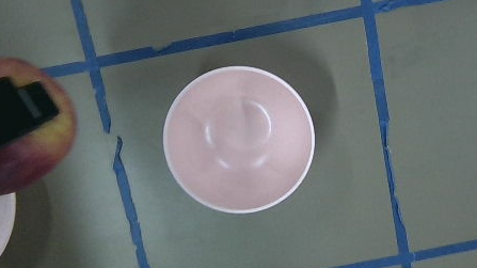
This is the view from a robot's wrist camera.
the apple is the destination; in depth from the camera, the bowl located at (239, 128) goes closer
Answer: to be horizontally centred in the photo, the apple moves right.
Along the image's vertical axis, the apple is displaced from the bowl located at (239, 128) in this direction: down.
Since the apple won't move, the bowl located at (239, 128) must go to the left in the image to meet it.
